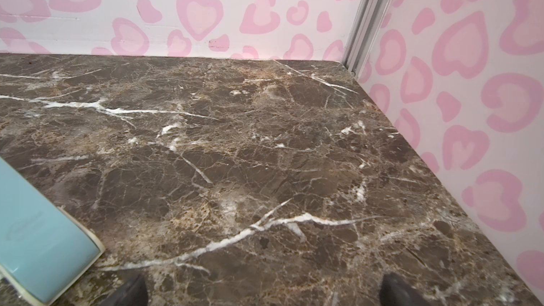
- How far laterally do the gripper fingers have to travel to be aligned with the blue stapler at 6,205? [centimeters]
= 14.4 to the left
